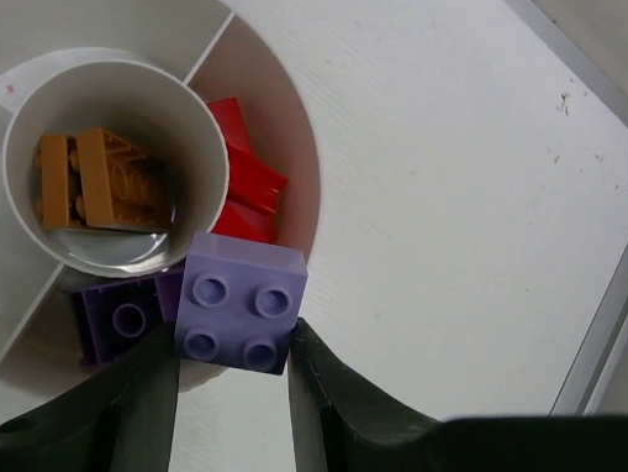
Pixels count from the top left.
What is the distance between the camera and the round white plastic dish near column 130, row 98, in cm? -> 15.5 centimeters.
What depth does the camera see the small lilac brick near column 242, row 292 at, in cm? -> 12.8 centimeters.
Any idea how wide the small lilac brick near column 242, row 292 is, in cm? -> 3.1 centimeters.
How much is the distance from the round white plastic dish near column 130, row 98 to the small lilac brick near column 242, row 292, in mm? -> 75 millimeters.
